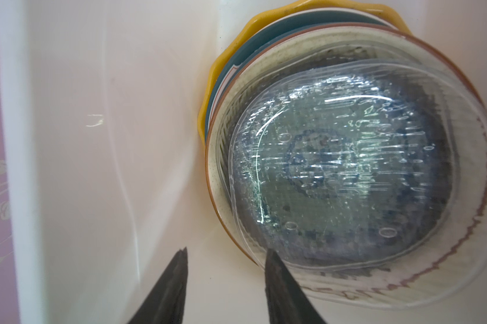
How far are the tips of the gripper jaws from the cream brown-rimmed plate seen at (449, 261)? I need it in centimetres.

about 14.4 cm

